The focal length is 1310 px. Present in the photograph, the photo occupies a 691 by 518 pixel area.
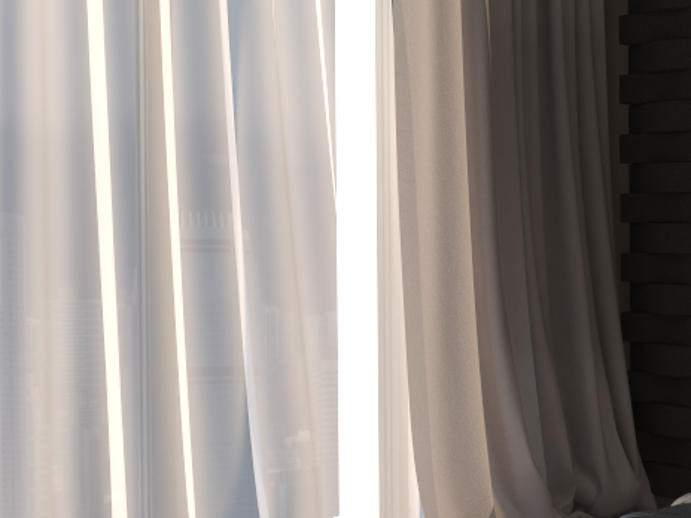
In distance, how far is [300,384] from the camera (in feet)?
11.4

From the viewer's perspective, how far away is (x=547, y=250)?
13.8ft

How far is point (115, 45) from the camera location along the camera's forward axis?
10.2 ft

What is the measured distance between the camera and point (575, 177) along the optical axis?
4.23 meters

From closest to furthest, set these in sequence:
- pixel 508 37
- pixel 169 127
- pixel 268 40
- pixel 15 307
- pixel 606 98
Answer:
pixel 15 307
pixel 169 127
pixel 268 40
pixel 508 37
pixel 606 98

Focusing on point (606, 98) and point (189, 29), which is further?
point (606, 98)

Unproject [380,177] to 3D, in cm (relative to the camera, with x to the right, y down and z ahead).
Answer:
(10, -22, 369)

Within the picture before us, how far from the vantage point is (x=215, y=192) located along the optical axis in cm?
326

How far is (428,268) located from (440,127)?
1.35 feet

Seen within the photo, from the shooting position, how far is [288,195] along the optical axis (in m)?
3.46

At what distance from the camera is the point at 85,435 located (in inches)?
120

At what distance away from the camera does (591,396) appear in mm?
4075

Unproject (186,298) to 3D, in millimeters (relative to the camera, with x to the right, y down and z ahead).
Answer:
(-366, 93, 3305)

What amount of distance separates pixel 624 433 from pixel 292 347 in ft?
4.38

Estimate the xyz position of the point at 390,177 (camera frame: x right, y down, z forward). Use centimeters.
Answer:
(13, -23, 374)

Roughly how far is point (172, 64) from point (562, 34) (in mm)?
1414

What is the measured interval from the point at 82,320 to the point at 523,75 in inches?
66.7

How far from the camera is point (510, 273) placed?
3973mm

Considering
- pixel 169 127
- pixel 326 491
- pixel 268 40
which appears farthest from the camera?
pixel 326 491

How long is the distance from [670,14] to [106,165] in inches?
78.8

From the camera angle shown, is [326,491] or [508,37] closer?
[326,491]

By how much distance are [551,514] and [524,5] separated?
5.19 feet

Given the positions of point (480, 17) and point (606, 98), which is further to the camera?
point (606, 98)
